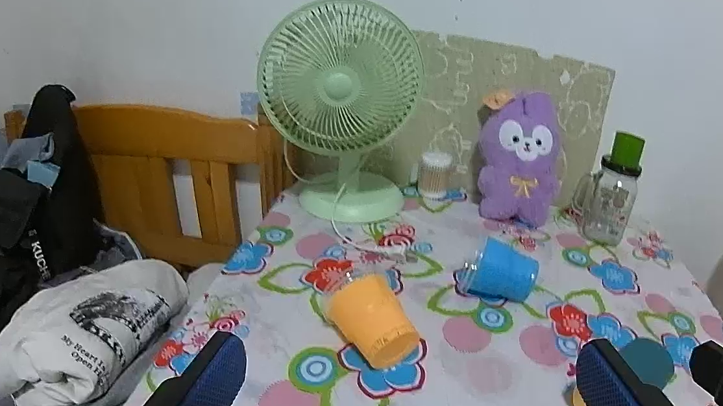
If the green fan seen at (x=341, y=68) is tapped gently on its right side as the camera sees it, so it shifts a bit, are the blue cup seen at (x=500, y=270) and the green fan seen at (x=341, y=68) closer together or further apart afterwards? Further apart.
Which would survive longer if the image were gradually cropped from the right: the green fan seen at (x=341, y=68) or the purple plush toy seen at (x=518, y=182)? The green fan.
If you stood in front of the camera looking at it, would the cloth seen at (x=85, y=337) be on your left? No.
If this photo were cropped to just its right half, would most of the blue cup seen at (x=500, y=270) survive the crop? Yes.
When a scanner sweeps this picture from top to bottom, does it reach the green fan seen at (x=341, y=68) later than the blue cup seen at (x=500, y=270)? No.
